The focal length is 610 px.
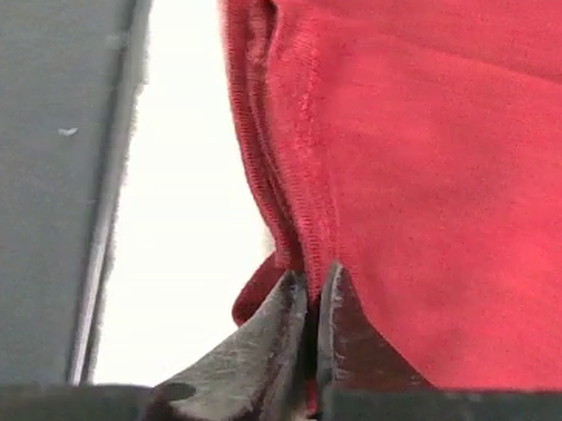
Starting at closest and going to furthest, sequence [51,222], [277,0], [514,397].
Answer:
[514,397] → [277,0] → [51,222]

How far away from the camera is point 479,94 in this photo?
157 millimetres

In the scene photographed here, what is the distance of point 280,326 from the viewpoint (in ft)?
0.34

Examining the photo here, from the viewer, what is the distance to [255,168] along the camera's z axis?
0.519ft

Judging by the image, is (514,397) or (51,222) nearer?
(514,397)

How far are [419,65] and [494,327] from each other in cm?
7.9

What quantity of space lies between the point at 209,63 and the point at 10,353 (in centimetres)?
10.2

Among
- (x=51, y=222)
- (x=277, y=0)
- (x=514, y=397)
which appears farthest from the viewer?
(x=51, y=222)

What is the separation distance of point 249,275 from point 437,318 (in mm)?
56

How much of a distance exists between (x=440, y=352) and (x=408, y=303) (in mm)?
18

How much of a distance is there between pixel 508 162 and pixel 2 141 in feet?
0.44

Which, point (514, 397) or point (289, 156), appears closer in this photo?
point (514, 397)

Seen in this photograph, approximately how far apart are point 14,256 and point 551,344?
157 mm

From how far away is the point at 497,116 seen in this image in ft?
0.52

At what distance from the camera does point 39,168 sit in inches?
6.53

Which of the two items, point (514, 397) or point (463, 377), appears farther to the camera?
point (463, 377)

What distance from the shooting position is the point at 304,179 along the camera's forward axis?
0.16 meters

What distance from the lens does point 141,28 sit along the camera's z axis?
15.6 centimetres

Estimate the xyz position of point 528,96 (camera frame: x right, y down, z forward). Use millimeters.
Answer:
(66, -31, 157)

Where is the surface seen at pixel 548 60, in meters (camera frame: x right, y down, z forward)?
(0.071, -0.040, 0.155)

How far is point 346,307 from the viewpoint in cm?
11.3

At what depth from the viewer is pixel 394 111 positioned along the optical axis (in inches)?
6.28

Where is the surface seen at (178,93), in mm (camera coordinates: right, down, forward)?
(-26, -30, 160)
